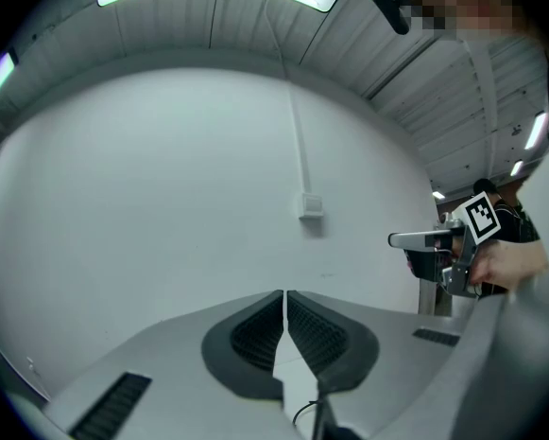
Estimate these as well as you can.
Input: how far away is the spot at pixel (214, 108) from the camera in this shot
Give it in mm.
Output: ~508 mm.
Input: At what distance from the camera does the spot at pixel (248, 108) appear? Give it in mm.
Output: ~558 mm.
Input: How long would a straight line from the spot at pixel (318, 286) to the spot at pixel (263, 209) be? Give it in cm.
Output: ~35.0 cm.
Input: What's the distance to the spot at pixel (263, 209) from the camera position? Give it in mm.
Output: ~484 mm.
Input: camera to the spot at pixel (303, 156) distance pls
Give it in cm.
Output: ~59.1 cm.
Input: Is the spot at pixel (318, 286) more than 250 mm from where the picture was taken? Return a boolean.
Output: True
